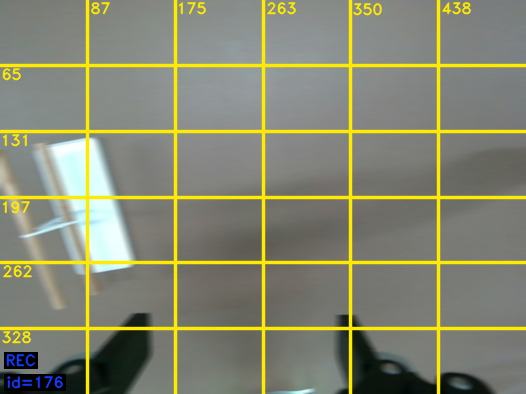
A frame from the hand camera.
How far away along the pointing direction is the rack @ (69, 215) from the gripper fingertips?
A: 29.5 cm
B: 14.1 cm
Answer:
A: 29.5 cm
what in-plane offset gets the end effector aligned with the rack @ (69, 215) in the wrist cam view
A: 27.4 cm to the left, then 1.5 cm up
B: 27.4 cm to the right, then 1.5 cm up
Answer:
A: 27.4 cm to the left, then 1.5 cm up
